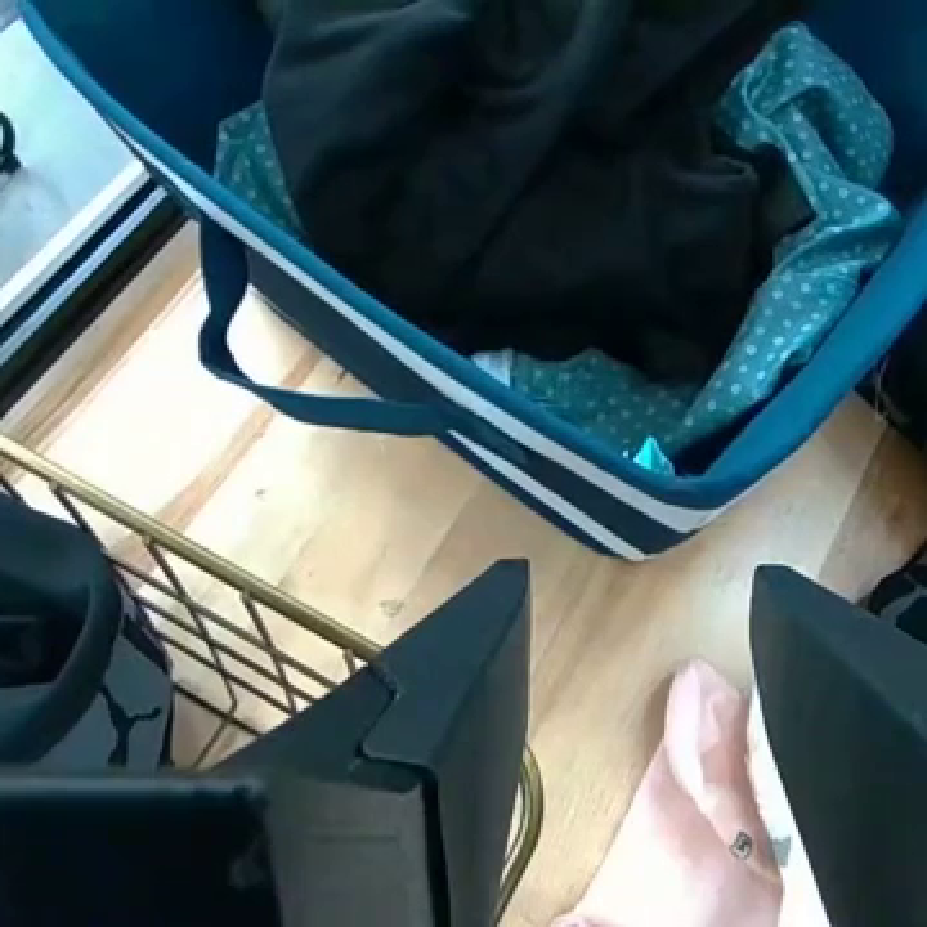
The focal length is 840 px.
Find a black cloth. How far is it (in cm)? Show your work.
Pixel: (529, 196)
Endpoints: (289, 189), (796, 189)
Apparent size = 796 - 289 = 507 px
Real size ≈ 18.2 cm
Distance from the camera = focal length × real size / apparent size = 840 × 18.2 / 507 = 30.2 cm
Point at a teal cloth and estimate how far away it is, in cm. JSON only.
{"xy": [799, 106], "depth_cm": 33.2}
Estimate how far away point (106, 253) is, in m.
0.360
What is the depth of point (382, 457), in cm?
34.5
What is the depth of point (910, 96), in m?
0.366
